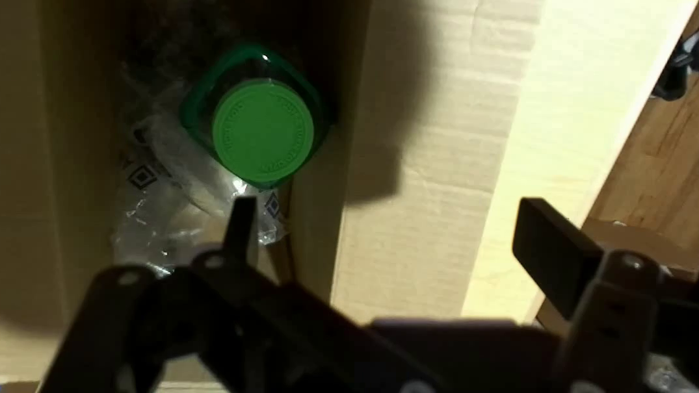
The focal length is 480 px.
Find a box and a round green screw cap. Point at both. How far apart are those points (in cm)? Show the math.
Box: at (411, 13), depth ≈ 24.4 cm
Round green screw cap: at (264, 128), depth ≈ 26.8 cm
Gap across the image ≈ 9.6 cm
Depth gap = 26.8 - 24.4 = 2.4 cm
Straight-line distance = √(gap across the image² + depth gap²) = √(9.6² + 2.4²) = 9.9 cm
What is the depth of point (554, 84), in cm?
52.9
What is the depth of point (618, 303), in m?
0.09
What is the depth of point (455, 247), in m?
0.29
